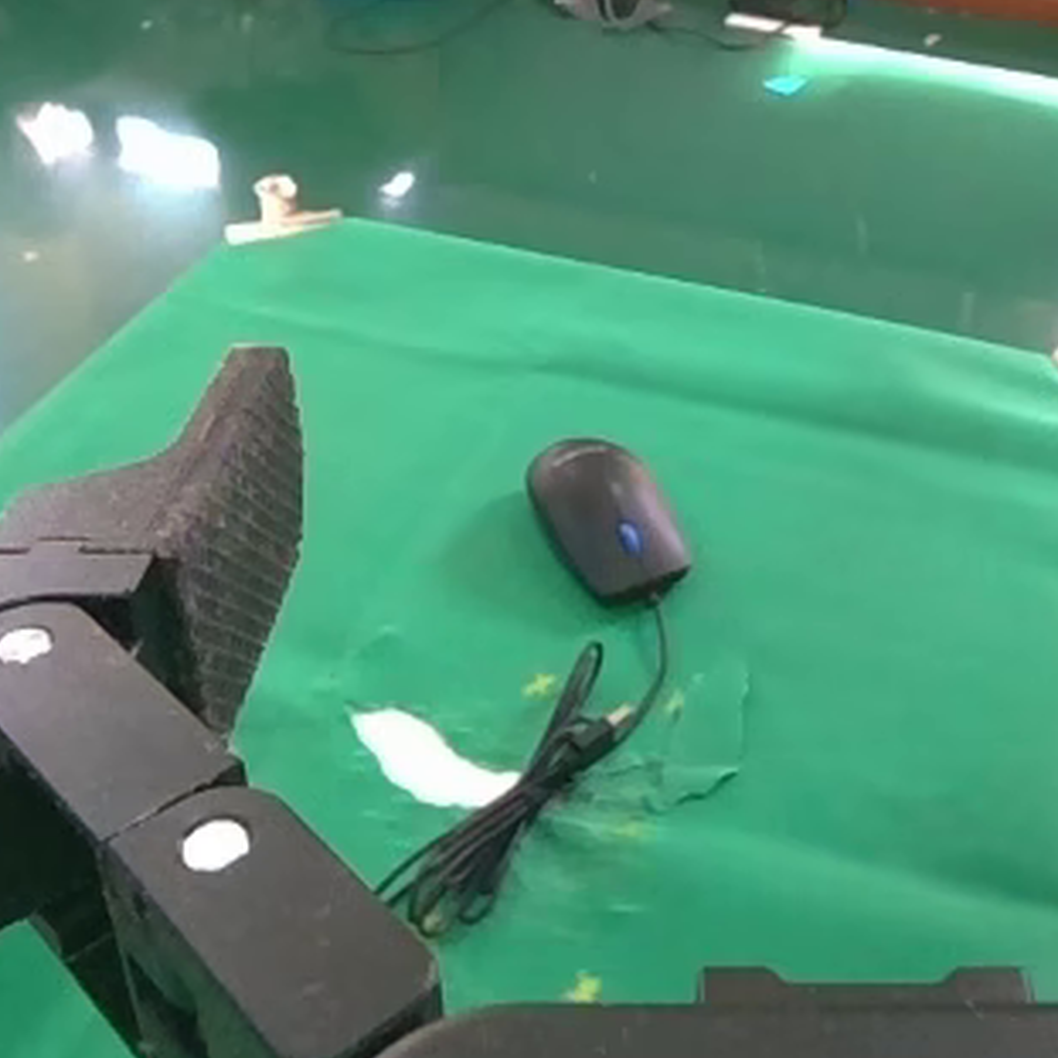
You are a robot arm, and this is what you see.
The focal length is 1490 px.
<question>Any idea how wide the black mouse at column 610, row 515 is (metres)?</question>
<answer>That'd be about 0.063 metres.</answer>
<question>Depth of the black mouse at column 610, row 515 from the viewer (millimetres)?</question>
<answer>732 millimetres.</answer>
